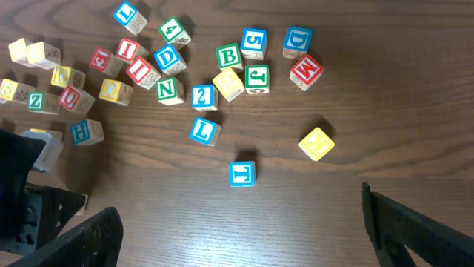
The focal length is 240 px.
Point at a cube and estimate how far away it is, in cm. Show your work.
Position in the image: (298, 34)
Edges: (285, 40), (308, 46)
Size in pixels = sqrt((308 - 285)**2 + (46 - 40)**2) = 24 px
Actual size ~ 3.0 cm
Distance from the camera = focal length * actual size / size in pixels = 240 * 3.0 / 24 = 30.0 cm
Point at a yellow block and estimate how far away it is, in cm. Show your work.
Position in the image: (111, 84)
Edges: (107, 100), (113, 80)
Size in pixels = sqrt((113 - 107)**2 + (100 - 80)**2) = 21 px
Actual size ~ 3.0 cm
Distance from the camera = focal length * actual size / size in pixels = 240 * 3.0 / 21 = 34.3 cm
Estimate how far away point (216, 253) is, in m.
0.328
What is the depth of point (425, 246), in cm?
6.5
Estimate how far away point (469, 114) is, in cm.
29.2
